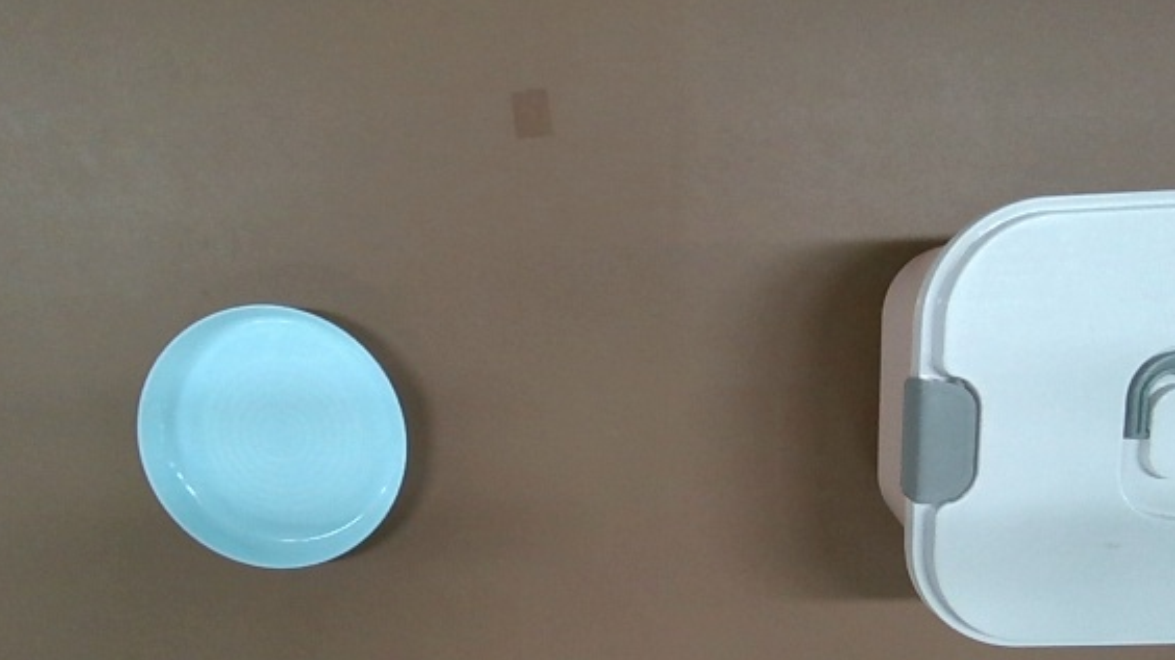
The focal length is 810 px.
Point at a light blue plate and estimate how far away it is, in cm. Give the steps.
Pixel: (267, 421)
Edges: (138, 437), (405, 437)
Size in pixels = 405 - 138 = 267 px
Actual size ≈ 18.6 cm
Depth = focal length * actual size / size in pixels = 810 * 18.6 / 267 = 56.4 cm
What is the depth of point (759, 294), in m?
0.547
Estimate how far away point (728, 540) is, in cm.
57.8
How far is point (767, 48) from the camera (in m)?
0.518
